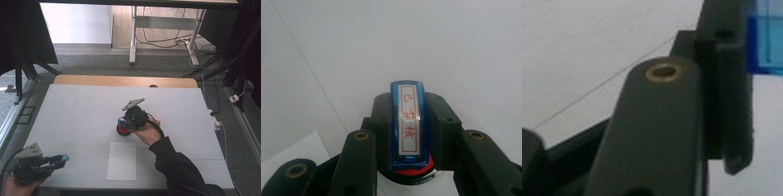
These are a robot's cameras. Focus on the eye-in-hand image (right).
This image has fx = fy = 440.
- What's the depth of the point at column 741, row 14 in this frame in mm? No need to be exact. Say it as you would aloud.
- Ninety-two millimetres.
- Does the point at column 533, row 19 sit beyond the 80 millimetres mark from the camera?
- Yes.
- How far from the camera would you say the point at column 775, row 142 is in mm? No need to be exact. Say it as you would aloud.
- One hundred seventy-nine millimetres.
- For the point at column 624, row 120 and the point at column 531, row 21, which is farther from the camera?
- The point at column 531, row 21.
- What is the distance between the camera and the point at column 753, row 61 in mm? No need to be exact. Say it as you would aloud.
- Eighty-seven millimetres.
